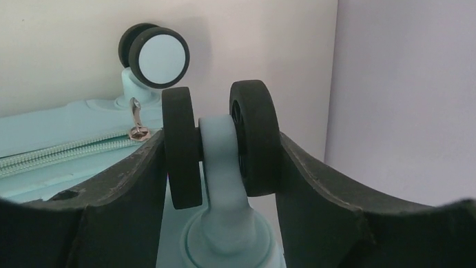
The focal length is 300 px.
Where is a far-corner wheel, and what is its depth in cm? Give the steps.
Pixel: (253, 137)
Edges: (247, 80), (268, 193)
Apparent span = sqrt((268 - 247)^2 + (193 - 80)^2) = 115 px
Physical span ≈ 5.4 cm
Distance = focal length * physical span / apparent span = 300 * 5.4 / 115 = 14.1 cm
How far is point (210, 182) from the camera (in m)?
0.13
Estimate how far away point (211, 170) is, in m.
0.13
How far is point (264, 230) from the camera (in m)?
0.14
